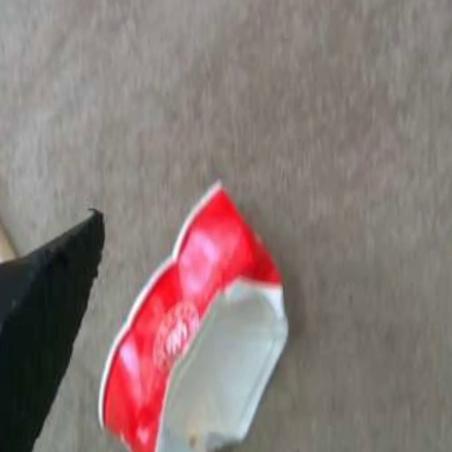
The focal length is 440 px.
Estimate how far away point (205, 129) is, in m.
0.391
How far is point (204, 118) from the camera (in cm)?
39.4
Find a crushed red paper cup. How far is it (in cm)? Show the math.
Pixel: (193, 330)
Edges: (137, 300), (272, 372)
Size in the image = √((272 − 137)² + (372 − 300)²) = 153 px
Actual size ≈ 11.2 cm
Distance from the camera = focal length × actual size ÷ size in the image = 440 × 11.2 ÷ 153 = 32.2 cm
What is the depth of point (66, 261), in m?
0.101
